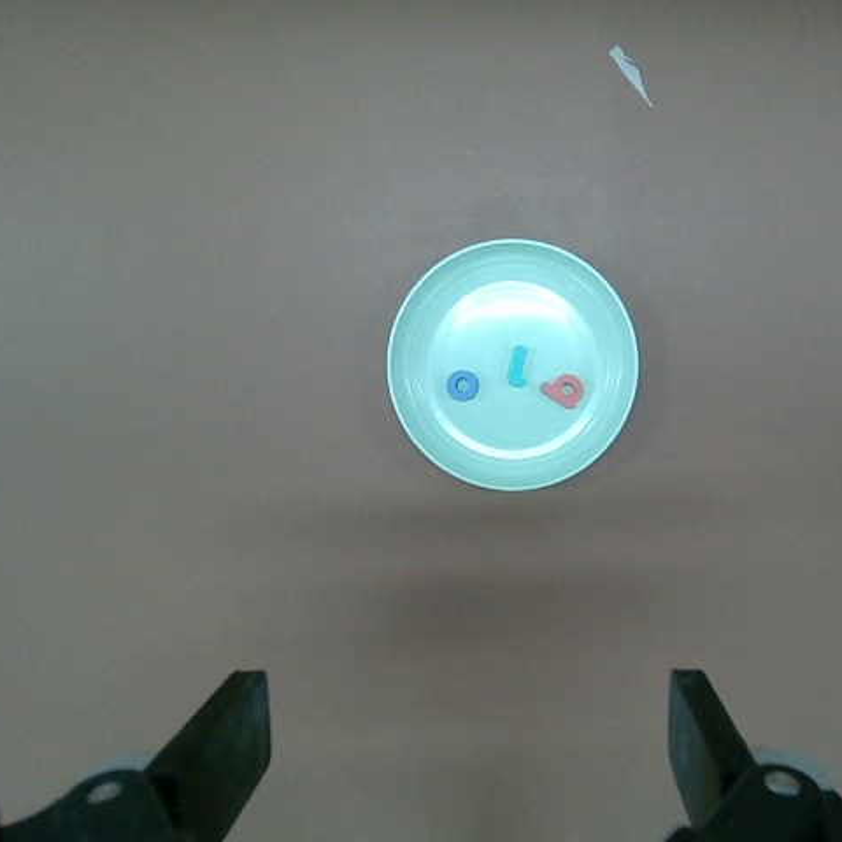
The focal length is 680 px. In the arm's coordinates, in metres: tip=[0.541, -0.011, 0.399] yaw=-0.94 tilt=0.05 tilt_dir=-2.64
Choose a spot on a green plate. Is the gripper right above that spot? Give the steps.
Green plate: at (514, 342)
Where the gripper would land: (505, 436)
Gap right in the picture ≈ 0.009 m
Gap up in the picture ≈ 0.077 m
Picture right, in the arm's axes = (cos(yaw), sin(yaw)) = (cos(-0.94), sin(-0.94)) = (0.590, -0.808)
Picture up, in the arm's axes = (-sin(yaw), cos(yaw)) = (0.808, 0.590)
Move = gap right × picture right + gap up × picture up = 0.009 × (0.590, -0.808) + 0.077 × (0.808, 0.590) = (0.068, 0.038) m
New position = tip + move = (0.541, -0.011) + (0.068, 0.038) = (0.609, 0.027) m
Distance to move = √(0.068² + 0.038²) = 0.078 m
Lined up (within 0.02 m)? 0.078 ≥ 0.02, so no
